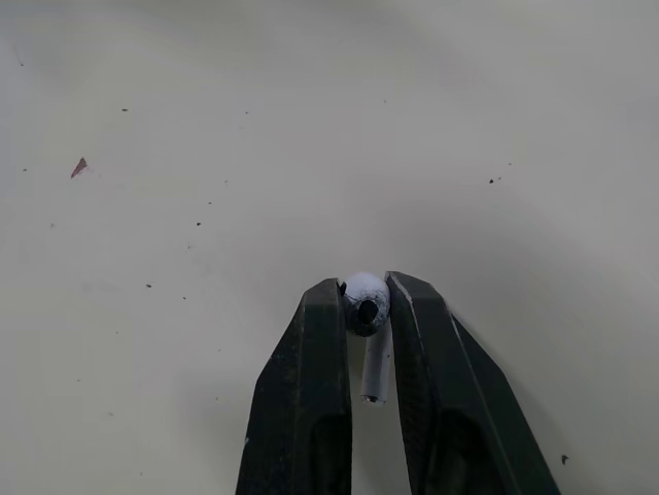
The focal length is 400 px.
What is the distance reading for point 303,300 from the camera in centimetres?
8.3

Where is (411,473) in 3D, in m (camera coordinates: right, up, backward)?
(0.015, -0.041, -0.073)

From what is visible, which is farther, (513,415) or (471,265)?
(471,265)

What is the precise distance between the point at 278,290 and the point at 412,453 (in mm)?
58

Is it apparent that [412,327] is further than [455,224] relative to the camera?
No

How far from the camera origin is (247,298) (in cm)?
11.6

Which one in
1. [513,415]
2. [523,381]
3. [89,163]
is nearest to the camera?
[513,415]

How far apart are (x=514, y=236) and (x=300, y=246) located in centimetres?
6.2

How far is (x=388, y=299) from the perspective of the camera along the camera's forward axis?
0.094 meters

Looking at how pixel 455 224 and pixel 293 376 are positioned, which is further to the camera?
pixel 455 224

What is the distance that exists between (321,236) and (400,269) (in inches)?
0.97

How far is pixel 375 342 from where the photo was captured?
3.87 inches

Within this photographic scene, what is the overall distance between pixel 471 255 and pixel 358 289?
4.0 cm

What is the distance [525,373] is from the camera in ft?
0.337

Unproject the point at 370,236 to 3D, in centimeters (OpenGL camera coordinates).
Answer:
(1.1, 0.4, -11.7)

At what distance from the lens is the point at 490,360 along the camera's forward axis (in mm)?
68

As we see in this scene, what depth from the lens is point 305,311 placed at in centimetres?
7.8

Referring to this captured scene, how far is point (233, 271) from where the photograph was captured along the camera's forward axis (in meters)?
0.120

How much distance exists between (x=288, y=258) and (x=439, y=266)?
0.043m

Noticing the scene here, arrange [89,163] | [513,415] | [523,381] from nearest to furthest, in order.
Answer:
[513,415] < [523,381] < [89,163]

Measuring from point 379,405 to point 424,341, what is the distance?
3.7 centimetres

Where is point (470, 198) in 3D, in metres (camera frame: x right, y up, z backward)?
(0.041, 0.015, -0.119)

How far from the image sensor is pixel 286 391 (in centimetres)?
6.5
